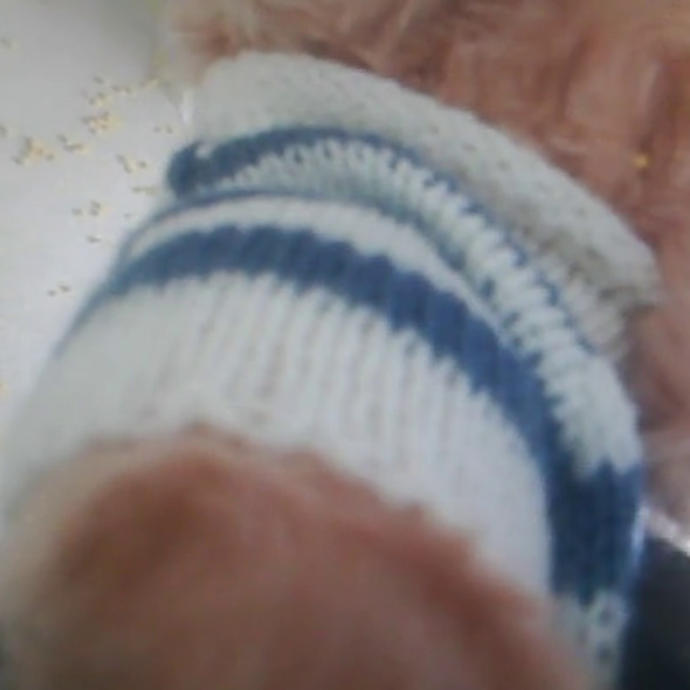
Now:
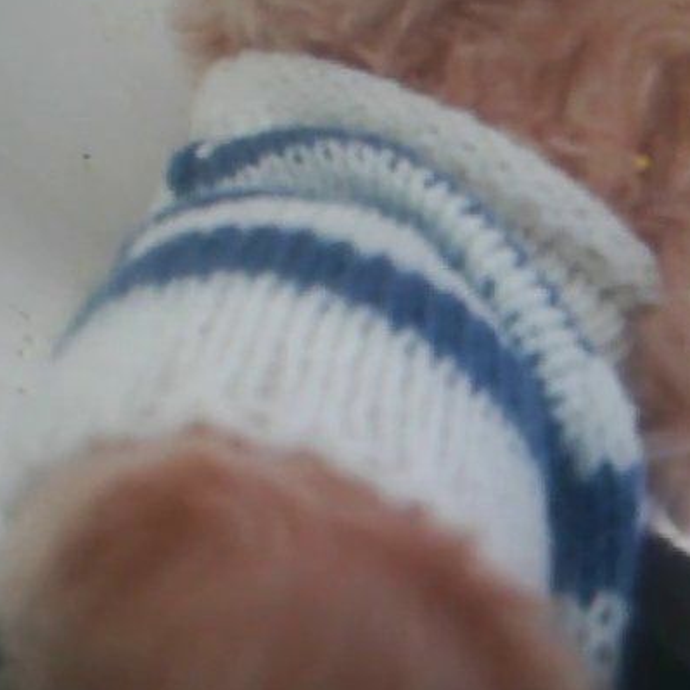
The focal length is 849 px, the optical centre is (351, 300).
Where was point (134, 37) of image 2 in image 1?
out of view
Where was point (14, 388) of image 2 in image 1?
out of view
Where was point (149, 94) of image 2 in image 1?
out of view
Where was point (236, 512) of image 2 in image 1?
moved
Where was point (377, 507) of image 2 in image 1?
moved
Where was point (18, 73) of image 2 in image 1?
out of view
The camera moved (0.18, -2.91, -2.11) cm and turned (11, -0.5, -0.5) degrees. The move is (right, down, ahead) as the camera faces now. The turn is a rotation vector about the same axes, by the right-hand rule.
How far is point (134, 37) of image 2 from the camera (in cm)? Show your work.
In image 1: out of view, so can't triangulate
Estimated depth ≈ 23.8 cm
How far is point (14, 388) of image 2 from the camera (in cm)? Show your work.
In image 1: out of view, so can't triangulate
Estimated depth ≈ 20.2 cm
